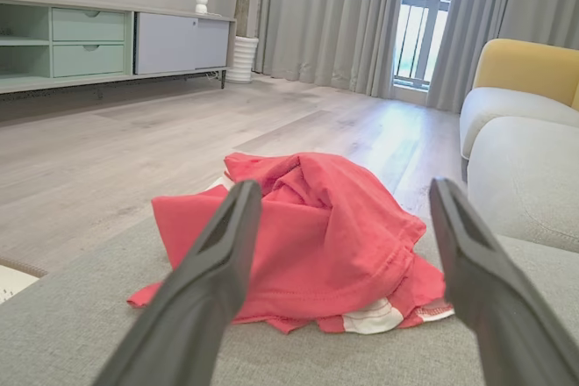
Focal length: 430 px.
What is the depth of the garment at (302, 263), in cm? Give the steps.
Actual size ≈ 12.2 cm
Edge pixels: (302, 153), (302, 326)
Size in pixels = 326 - 153 = 173 px
Distance = focal length * actual size / size in pixels = 430 * 12.2 / 173 = 30.3 cm
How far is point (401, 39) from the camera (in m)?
3.888
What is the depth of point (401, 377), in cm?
26.9
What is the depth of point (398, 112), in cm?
327.1
